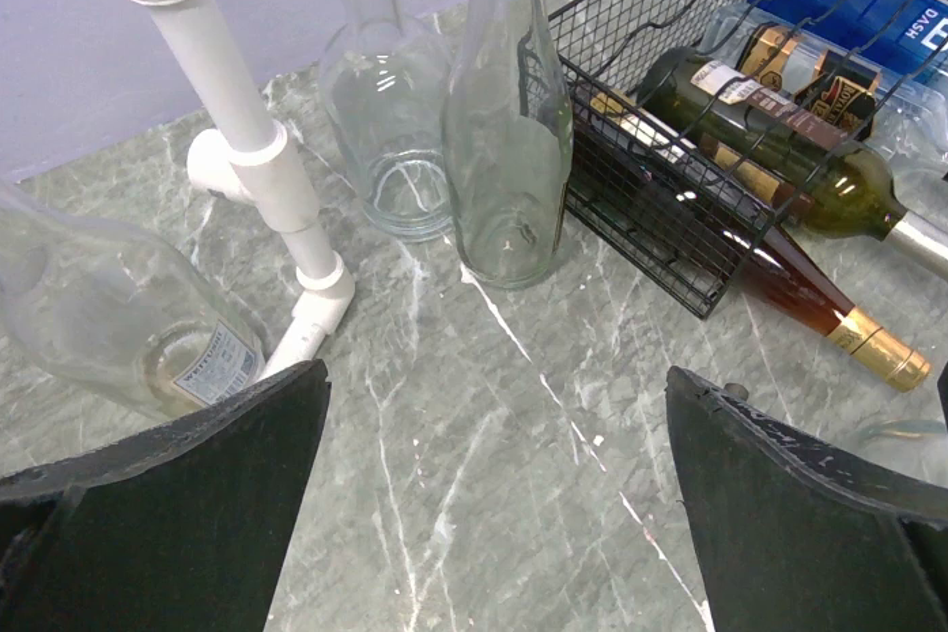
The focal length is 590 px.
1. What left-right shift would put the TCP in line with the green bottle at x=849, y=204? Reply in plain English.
To be in line with the green bottle at x=849, y=204, the fingertips should slide 0.246 m to the right.
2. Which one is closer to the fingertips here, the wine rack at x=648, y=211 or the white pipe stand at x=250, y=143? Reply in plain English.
Of the wine rack at x=648, y=211 and the white pipe stand at x=250, y=143, the one closer to the gripper's fingertips is the white pipe stand.
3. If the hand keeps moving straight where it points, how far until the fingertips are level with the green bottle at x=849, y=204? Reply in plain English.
Measured along the approach axis, the fingertips are short of the green bottle at x=849, y=204 by 0.253 m.
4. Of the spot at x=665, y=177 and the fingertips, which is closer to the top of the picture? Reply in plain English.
The spot at x=665, y=177 is nearer the top of the picture than the fingertips.
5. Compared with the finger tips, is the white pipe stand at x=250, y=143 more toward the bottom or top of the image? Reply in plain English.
The white pipe stand at x=250, y=143 is closer to the top edge than the finger tips.
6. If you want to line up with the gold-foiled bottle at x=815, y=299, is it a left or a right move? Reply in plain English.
To center on the gold-foiled bottle at x=815, y=299, the arm must translate right.
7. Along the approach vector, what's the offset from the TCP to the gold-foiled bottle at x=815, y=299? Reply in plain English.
Depth-wise, along the approach, the gold-foiled bottle at x=815, y=299 lies in front of the fingers by 0.182 m.
